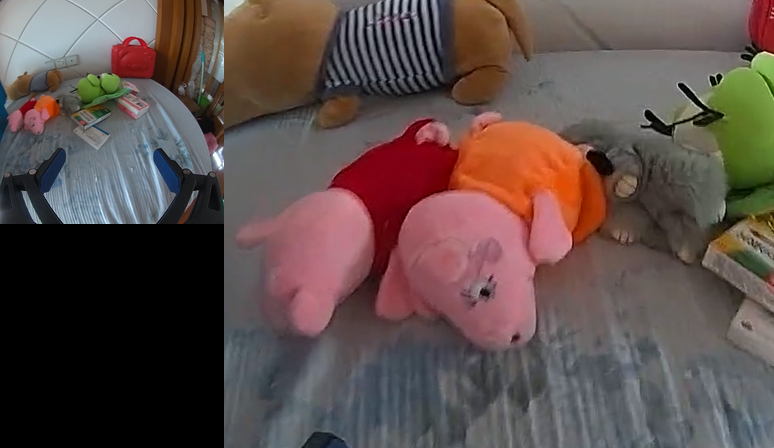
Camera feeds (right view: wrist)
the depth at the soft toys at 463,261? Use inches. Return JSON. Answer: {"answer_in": 13.5}
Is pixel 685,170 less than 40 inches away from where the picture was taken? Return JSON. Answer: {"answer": true}
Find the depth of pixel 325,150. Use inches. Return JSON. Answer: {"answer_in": 22.3}
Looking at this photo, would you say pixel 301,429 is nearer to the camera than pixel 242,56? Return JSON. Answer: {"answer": true}
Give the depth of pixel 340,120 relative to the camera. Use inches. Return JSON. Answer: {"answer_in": 23.5}
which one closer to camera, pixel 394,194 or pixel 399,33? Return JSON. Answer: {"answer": "pixel 394,194"}
